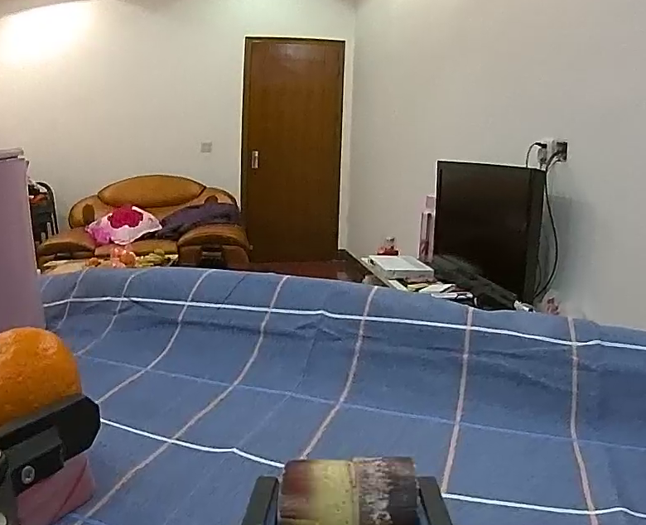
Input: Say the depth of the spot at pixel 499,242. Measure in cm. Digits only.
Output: 170.9
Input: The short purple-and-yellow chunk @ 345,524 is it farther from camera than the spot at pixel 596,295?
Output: Nope
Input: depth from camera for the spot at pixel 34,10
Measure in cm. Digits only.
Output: 373.9
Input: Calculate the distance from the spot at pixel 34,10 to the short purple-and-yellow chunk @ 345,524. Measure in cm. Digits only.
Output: 515.0
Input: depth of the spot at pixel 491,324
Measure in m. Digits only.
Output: 0.398
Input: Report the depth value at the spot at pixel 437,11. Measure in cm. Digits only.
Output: 254.6
